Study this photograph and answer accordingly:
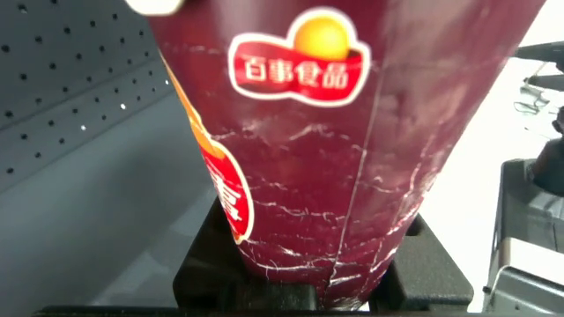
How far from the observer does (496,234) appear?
0.42 m

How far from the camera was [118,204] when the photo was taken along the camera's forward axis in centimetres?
27.6

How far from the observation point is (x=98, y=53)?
294 mm

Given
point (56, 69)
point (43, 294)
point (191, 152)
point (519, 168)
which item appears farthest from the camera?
point (519, 168)

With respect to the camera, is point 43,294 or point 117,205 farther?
point 117,205

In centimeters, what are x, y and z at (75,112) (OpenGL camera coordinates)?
(-21.9, 5.1, -30.1)

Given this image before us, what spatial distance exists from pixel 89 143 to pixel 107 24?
0.428ft

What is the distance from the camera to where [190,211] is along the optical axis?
0.28m

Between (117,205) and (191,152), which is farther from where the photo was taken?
(191,152)

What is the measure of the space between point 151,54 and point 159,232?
221mm

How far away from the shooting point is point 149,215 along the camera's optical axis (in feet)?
0.90

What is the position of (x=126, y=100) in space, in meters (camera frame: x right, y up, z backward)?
(-0.191, 0.073, -0.349)

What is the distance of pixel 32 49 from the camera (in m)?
0.24

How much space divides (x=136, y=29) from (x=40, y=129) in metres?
0.14

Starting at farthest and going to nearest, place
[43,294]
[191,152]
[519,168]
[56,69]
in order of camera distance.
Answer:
[519,168] → [191,152] → [56,69] → [43,294]

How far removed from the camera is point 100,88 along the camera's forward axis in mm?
312

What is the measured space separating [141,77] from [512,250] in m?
0.53

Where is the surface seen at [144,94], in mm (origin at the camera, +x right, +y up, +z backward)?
(-179, 85, -370)

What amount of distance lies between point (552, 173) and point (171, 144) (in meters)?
0.55

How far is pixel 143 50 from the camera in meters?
0.34

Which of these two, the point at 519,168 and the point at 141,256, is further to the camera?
the point at 519,168

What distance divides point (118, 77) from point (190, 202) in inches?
6.73

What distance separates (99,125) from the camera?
1.083 ft
